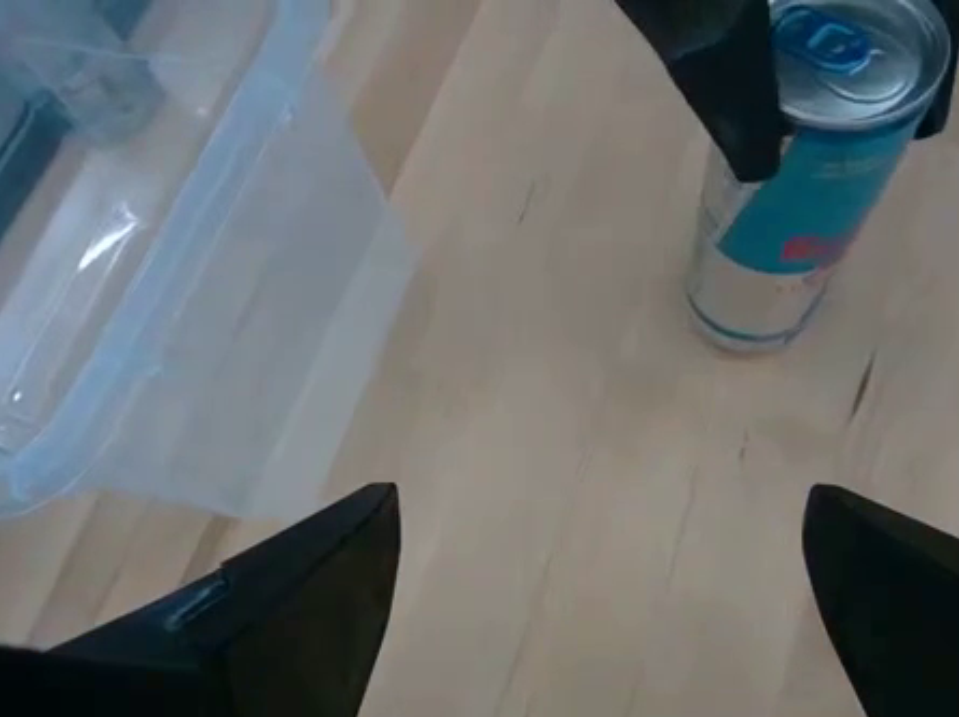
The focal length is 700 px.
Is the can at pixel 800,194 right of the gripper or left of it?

right

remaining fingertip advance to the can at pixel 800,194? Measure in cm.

9.7 cm

